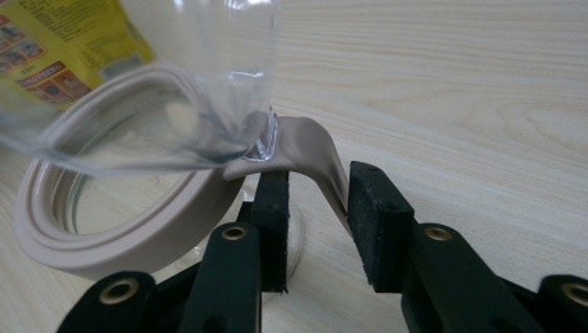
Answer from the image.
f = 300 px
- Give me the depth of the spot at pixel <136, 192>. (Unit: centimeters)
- The depth is 22 cm.
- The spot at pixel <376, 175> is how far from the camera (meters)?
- Close to 0.09 m.
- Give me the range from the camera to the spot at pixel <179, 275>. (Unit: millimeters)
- Looks like 70 mm.
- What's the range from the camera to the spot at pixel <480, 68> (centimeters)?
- Approximately 19 cm.
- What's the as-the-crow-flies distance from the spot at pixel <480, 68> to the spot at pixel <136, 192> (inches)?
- They're about 10 in apart.
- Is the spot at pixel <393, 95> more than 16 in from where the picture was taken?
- No
